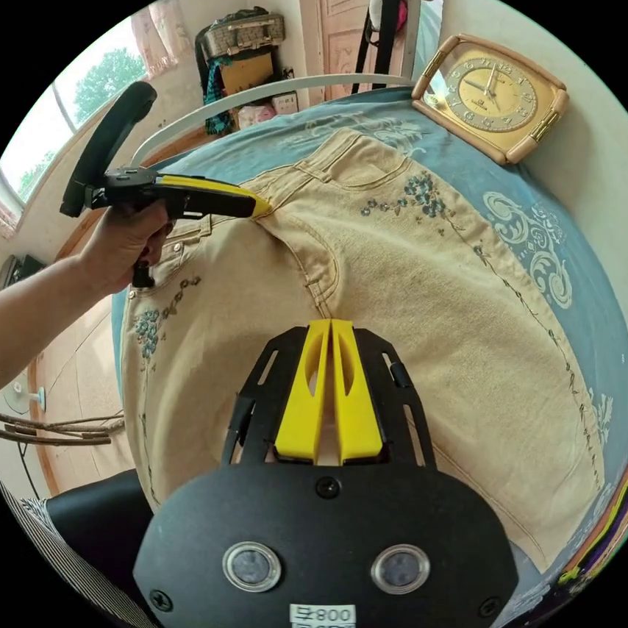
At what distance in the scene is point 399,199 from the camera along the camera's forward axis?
8.14 inches

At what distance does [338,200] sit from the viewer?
21.7 cm

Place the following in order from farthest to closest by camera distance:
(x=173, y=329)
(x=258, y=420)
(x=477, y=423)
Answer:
(x=173, y=329) > (x=477, y=423) > (x=258, y=420)

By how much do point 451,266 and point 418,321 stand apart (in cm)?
7.6

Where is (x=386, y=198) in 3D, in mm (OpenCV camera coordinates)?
(81, -135, 210)

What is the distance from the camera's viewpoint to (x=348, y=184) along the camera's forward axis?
22.2cm

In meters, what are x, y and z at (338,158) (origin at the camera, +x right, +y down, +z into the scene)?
(0.029, -0.210, 0.234)

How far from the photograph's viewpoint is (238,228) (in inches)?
8.47

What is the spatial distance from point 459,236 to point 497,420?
198 mm

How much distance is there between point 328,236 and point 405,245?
3.03 inches

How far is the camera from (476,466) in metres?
0.112

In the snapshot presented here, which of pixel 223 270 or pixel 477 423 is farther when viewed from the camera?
pixel 223 270

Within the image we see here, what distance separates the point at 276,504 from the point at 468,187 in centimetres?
40.2

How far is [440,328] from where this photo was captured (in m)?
0.158

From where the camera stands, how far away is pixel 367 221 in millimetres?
203

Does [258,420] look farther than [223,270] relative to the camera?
No

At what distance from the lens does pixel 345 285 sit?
0.572 ft

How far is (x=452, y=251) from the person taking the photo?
0.186m

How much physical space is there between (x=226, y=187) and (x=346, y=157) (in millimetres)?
164

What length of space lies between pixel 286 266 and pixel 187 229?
15.5 cm

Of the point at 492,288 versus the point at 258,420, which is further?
the point at 492,288

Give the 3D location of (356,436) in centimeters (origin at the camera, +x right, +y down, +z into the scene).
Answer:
(1.4, 4.0, 5.9)

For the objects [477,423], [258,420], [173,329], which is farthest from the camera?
[173,329]
